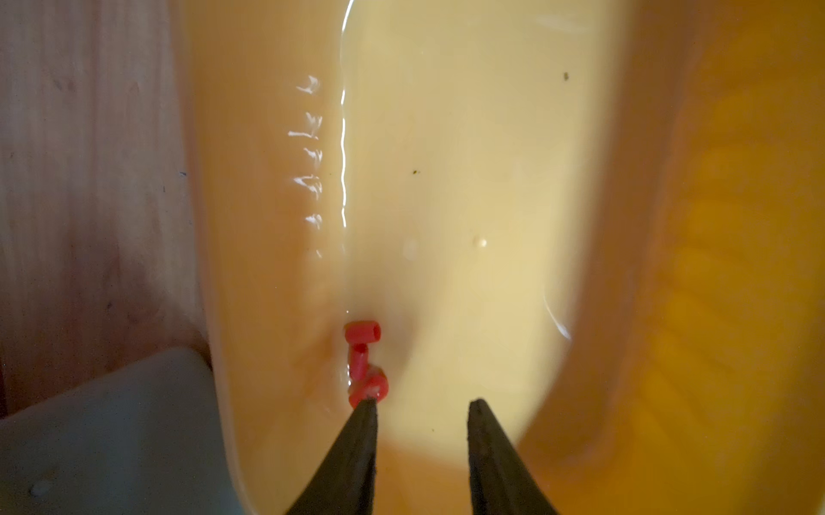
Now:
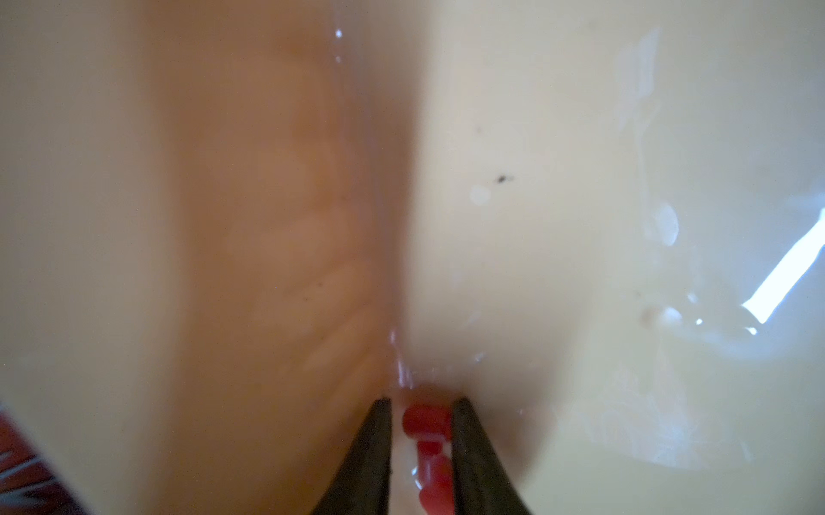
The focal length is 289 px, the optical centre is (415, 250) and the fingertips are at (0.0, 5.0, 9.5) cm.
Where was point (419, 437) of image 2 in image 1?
[353, 341]
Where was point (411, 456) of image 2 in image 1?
[346, 357]
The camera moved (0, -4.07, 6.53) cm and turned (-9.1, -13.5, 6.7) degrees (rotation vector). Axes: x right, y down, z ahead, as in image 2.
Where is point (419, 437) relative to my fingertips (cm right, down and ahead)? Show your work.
Same point in image 1: (353, 341)
Lens distortion: small
Corrected for the turn = (353, 341) rotated by (9.1, 13.5, -6.7) degrees = (431, 294)
Parallax in y = 294 - 437 = -143 px
Pixels from centre = 294 - 250 = 44 px
Depth = (focal length × move down - pixels from centre × move ahead) / parallax = (289 × (-4.07) - 44 × 6.53) / (-143) = (-1176.23 - 287.32) / (-143) = -1463.55 / (-143) = 10.2 cm
Right of the camera ≈ 0.1 cm
Down from the camera ≈ 6.2 cm
From the fingertips = (right, down, depth) - fingertips = (0.1, 6.2, 10.2) - (0.0, 5.0, 9.5) = (0.1, 1.2, 0.7) cm
Would closing now pinch that exact spot? maybe
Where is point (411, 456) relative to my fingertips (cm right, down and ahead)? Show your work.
Same point in image 1: (346, 357)
Lens distortion: small
Corrected for the turn = (346, 357) rotated by (9.1, 13.5, -6.7) degrees = (426, 308)
Parallax in y = 308 - 456 = -148 px
Pixels from centre = 308 - 250 = 58 px
Depth = (focal length × move down - pixels from centre × move ahead) / parallax = (289 × (-4.07) - 58 × 6.53) / (-148) = (-1176.23 - 378.74) / (-148) = -1554.97 / (-148) = 10.5 cm
Right of the camera ≈ -0.2 cm
Down from the camera ≈ 7.0 cm
From the fingertips = (right, down, depth) - fingertips = (-0.2, 7.0, 10.5) - (0.0, 5.0, 9.5) = (-0.2, 2.0, 1.0) cm
Would closing now pinch that exact spot? no
